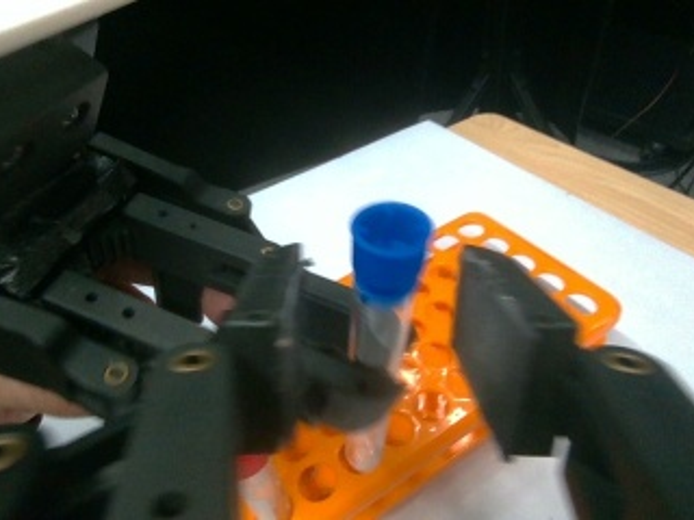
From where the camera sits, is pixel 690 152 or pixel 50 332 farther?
pixel 690 152

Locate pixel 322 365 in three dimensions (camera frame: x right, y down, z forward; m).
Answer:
(-0.006, 0.027, 0.119)

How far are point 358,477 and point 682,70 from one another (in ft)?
4.82

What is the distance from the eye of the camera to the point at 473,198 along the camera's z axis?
0.44 meters

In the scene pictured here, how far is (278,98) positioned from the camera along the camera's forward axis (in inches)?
41.33

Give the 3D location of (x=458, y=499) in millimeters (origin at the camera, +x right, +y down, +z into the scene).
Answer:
(59, 127, 250)

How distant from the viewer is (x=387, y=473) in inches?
8.51

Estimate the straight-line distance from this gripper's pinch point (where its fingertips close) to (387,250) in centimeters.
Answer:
1.7

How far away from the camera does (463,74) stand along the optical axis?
1480 millimetres

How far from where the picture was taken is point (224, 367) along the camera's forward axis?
0.213ft

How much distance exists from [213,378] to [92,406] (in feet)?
0.20

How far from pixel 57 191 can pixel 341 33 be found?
1.11m

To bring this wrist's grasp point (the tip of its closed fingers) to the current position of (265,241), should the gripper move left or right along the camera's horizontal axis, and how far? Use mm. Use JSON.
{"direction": "left", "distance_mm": 31}

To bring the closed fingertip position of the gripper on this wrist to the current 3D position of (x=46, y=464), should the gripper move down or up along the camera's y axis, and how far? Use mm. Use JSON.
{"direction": "down", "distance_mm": 19}

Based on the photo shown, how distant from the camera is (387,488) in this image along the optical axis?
0.704 ft

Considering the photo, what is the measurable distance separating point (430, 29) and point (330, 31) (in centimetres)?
38.4

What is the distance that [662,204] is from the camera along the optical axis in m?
0.44

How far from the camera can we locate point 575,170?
49.2 centimetres

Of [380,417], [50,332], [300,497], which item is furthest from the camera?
[300,497]

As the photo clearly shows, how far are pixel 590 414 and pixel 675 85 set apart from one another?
155.2 cm

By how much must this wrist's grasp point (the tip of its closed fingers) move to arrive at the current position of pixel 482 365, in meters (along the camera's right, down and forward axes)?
(0.020, 0.014, -0.023)

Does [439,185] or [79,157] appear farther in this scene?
[439,185]

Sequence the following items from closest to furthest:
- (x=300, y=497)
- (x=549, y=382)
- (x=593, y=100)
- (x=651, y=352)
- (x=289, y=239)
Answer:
1. (x=549, y=382)
2. (x=300, y=497)
3. (x=651, y=352)
4. (x=289, y=239)
5. (x=593, y=100)

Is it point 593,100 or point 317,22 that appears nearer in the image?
point 317,22

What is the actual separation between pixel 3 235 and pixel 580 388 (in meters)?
0.13

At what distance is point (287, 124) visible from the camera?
108.7 cm

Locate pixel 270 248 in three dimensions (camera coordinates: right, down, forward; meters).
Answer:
(-0.024, -0.004, 0.145)
